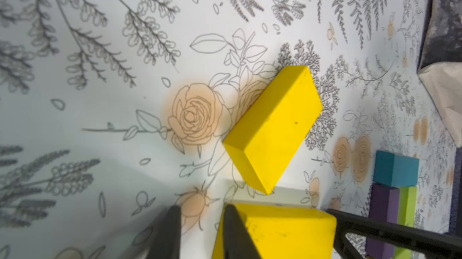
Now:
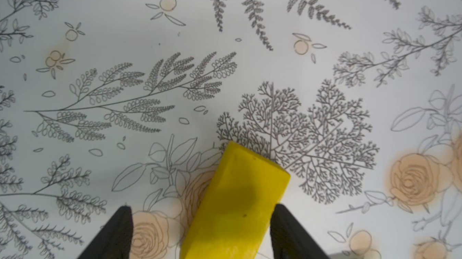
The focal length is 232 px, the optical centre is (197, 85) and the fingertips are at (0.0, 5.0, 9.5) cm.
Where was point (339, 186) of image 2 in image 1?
[317, 140]
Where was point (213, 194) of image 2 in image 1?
[279, 97]
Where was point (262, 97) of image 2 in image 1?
[306, 50]
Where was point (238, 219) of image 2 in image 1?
[291, 124]
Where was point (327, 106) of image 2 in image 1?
[327, 82]
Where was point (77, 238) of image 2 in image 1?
[129, 76]
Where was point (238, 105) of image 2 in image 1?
[295, 44]
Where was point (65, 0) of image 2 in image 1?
out of view
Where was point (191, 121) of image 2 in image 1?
[268, 32]
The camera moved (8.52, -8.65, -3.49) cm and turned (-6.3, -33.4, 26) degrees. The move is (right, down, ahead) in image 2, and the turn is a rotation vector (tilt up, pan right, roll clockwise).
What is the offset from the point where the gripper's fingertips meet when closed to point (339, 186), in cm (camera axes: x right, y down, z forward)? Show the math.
Same point in image 1: (317, 140)
Lens distortion: small
Corrected for the turn = (317, 140) rotated by (6.3, 33.4, -26) degrees = (625, -6)
Shift in x = 625 − 339 = 286 px
Pixels from centre = 625 − 197 = 428 px
Depth = (focal length × move right − pixels from centre × move ahead) / shift = (232 × 8.52 − 428 × (-3.49)) / 286 = (1976.64 − (-1493.72)) / 286 = 3470.36 / 286 = 12.1 cm
Right of the camera ≈ 7.4 cm
Down from the camera ≈ 5.0 cm
From the fingertips = (right, down, depth) − fingertips = (7.4, 5.0, 12.1) − (0.0, 5.0, 9.5) = (7.4, 0.0, 2.6) cm
If I closed now, would that point be between the fingertips? no
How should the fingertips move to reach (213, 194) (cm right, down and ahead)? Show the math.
Same point in image 1: (279, 97)
Lens distortion: small
Corrected for the turn = (279, 97) rotated by (6.3, 33.4, -26) degrees = (486, -30)
Shift in x = 486 − 213 = 273 px
Pixels from centre = 486 − 197 = 289 px
Depth = (focal length × move right − pixels from centre × move ahead) / shift = (232 × 8.52 − 289 × (-3.49)) / 273 = (1976.64 − (-1008.61)) / 273 = 2985.25 / 273 = 10.9 cm
Right of the camera ≈ 0.7 cm
Down from the camera ≈ 4.8 cm
From the fingertips = (right, down, depth) − fingertips = (0.7, 4.8, 10.9) − (0.0, 5.0, 9.5) = (0.7, -0.2, 1.4) cm
If I closed now, would that point be between the fingertips? maybe
